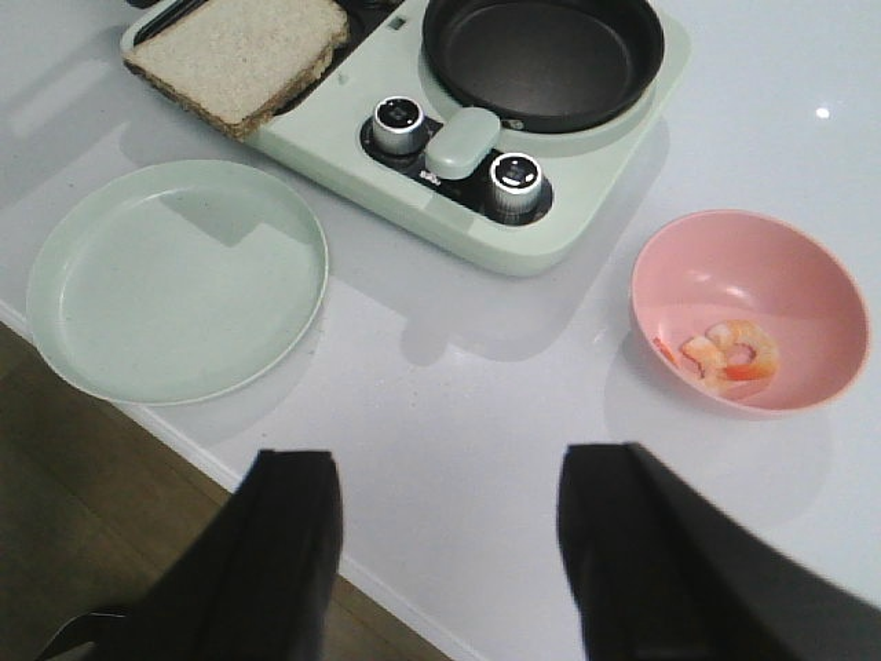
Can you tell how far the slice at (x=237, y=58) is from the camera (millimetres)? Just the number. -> 456
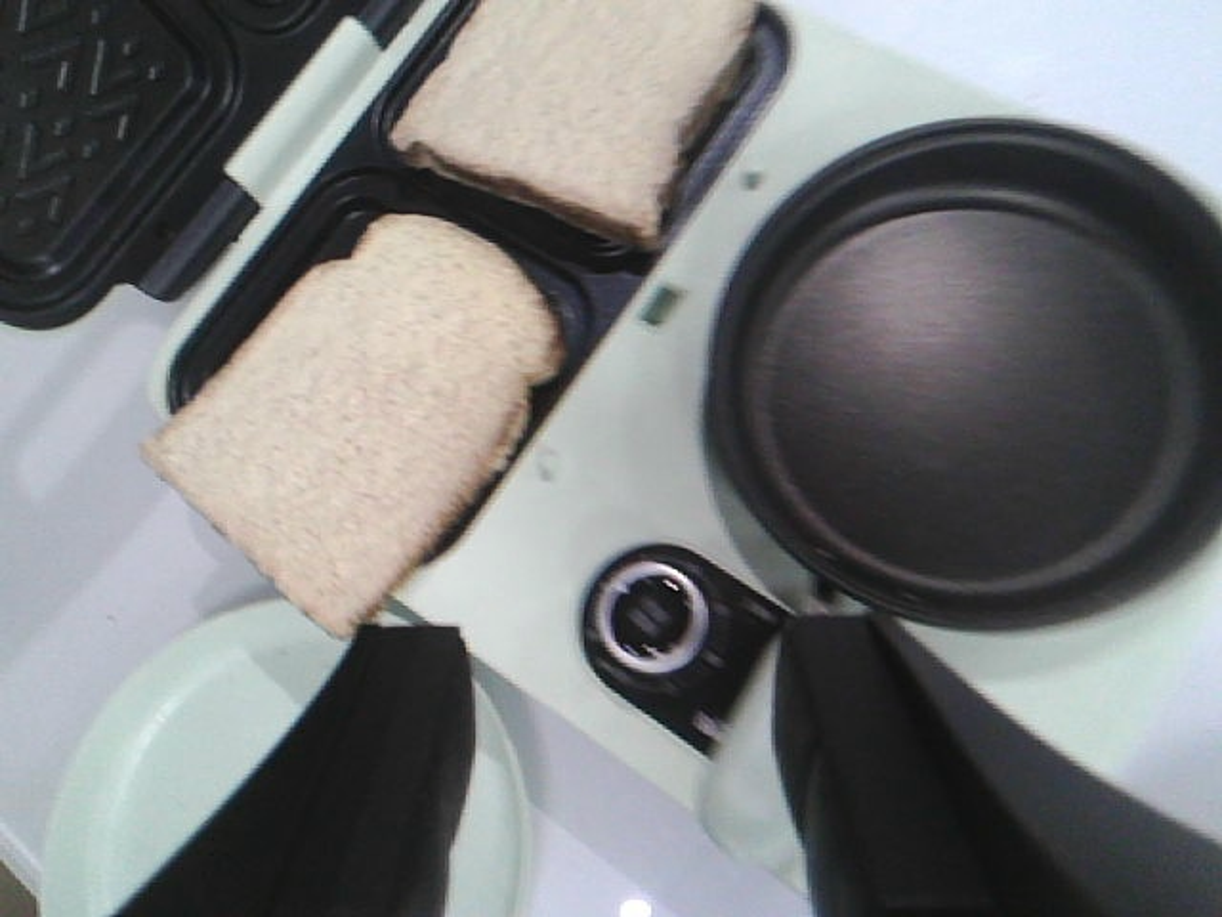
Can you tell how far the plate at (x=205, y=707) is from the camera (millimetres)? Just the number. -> 371
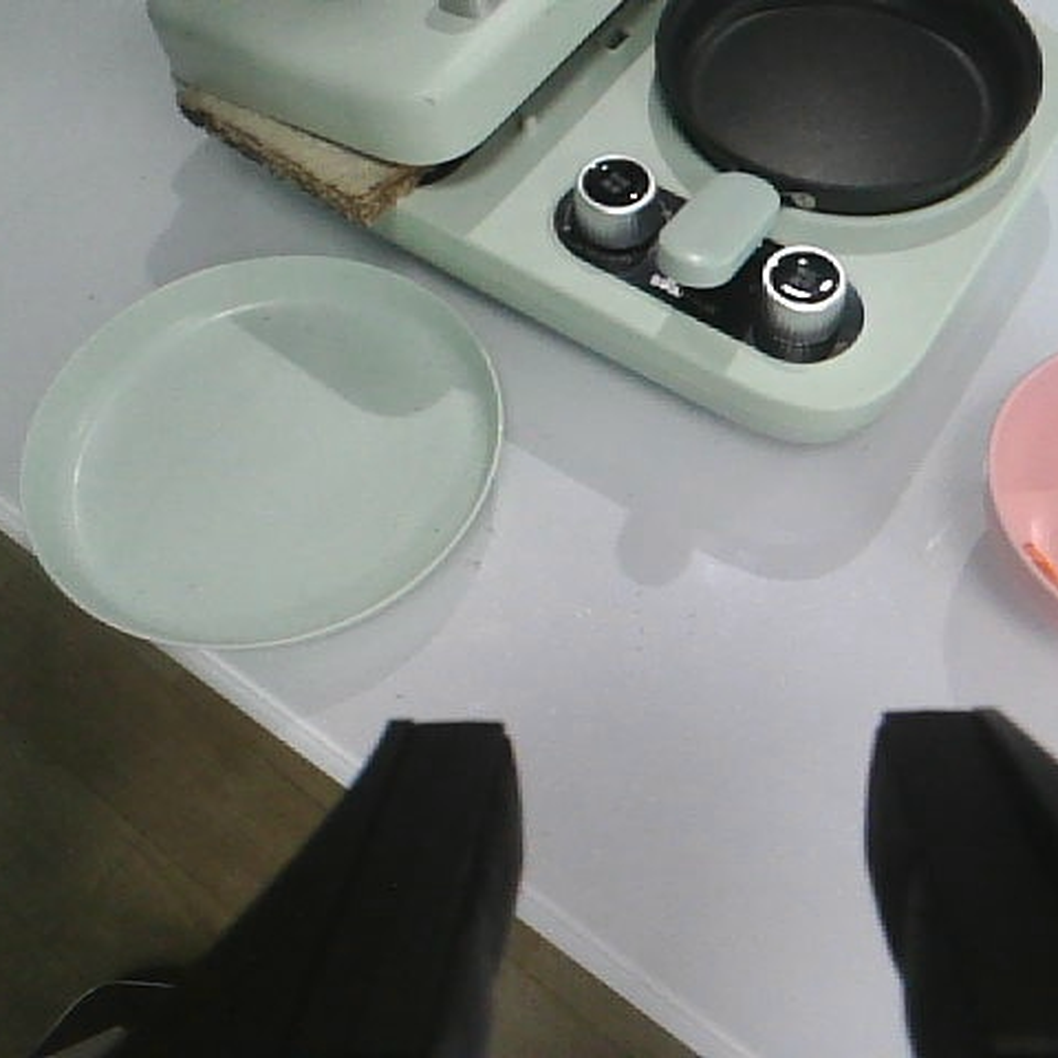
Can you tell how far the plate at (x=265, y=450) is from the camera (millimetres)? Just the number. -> 446
